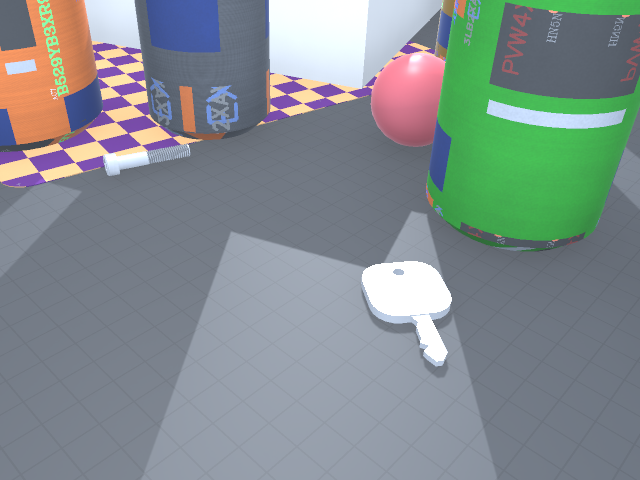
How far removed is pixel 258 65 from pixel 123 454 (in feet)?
0.616

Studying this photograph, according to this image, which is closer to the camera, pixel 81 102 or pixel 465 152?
pixel 465 152

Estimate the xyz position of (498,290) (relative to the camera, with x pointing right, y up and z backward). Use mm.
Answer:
(61, -17, -206)

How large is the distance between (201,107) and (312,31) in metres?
0.104

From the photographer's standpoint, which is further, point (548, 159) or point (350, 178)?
point (350, 178)

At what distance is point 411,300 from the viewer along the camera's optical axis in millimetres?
195

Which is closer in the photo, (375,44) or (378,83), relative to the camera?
(378,83)

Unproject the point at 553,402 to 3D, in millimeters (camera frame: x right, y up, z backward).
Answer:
(64, -45, -167)

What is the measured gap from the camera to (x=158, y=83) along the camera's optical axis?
27.6cm

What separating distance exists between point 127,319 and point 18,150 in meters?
0.133

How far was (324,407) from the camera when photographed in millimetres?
162

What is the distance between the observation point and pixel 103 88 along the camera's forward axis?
34.0 cm

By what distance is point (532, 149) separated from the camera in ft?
0.642

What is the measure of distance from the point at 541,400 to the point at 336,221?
0.337 feet

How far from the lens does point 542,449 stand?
154mm

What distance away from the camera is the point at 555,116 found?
188 millimetres

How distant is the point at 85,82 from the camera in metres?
0.280
